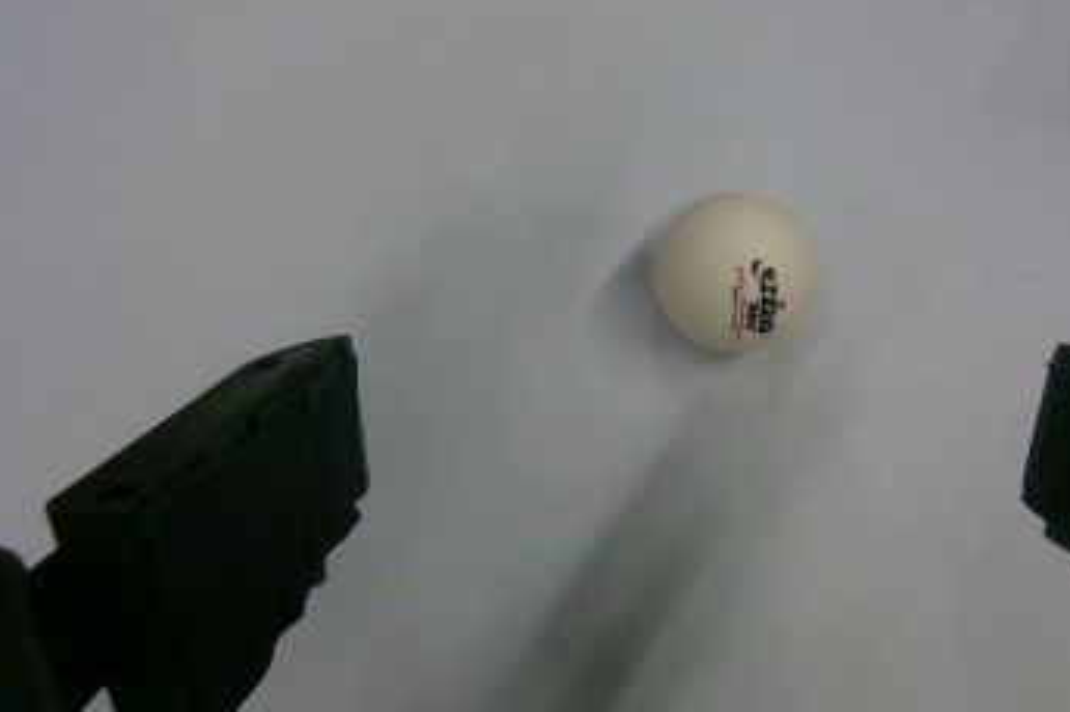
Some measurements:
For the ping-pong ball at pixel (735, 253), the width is 3.7 cm.
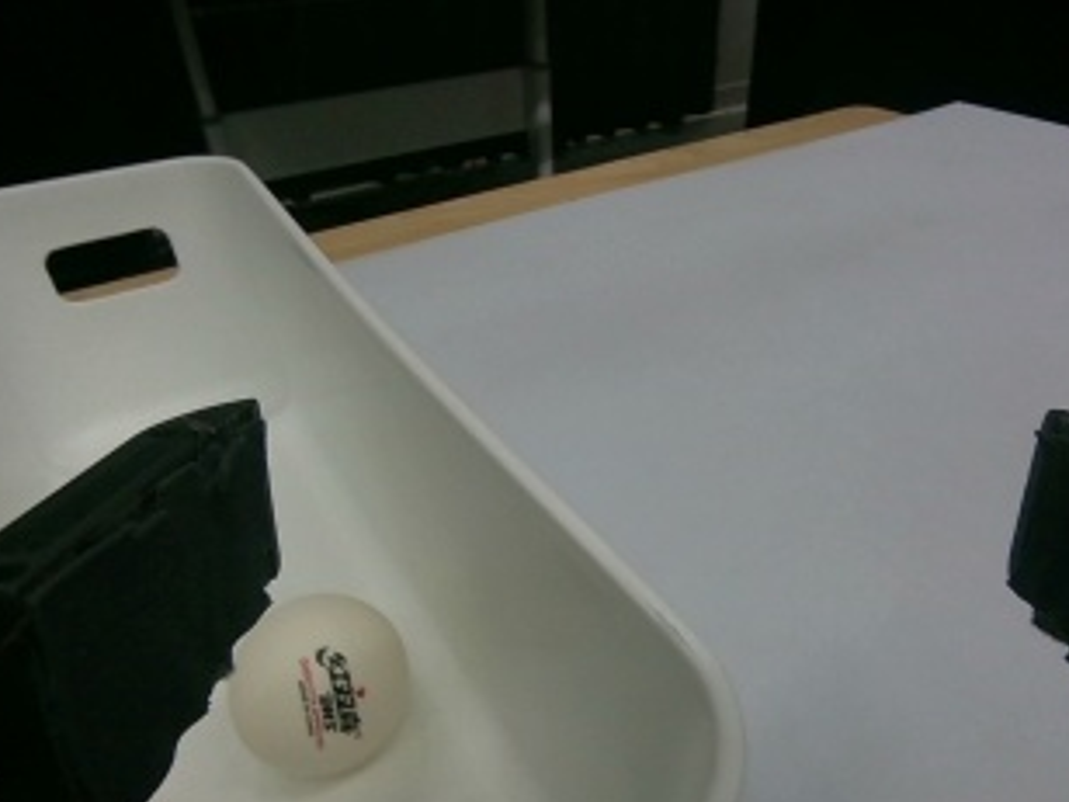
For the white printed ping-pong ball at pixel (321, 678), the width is 3.8 cm.
